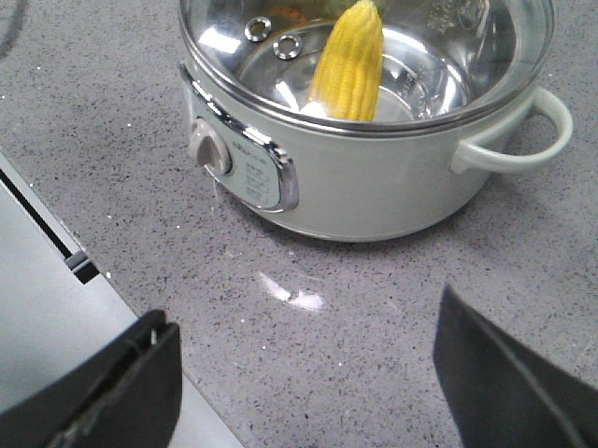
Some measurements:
The sideways correction needed to align the end effector with the pot at pixel (327, 177) is 14 mm right.
The knob at pixel (208, 149) is positioned to the gripper's left.
Along the gripper's pointing direction, the knob at pixel (208, 149) lies ahead of the fingertips by 193 mm.
The distance from the fingertips to the corn at pixel (346, 81) is 239 mm.
Viewed through the wrist-mounted camera, the knob at pixel (208, 149) is displaced vertically from the gripper's boresight by 5 mm up.
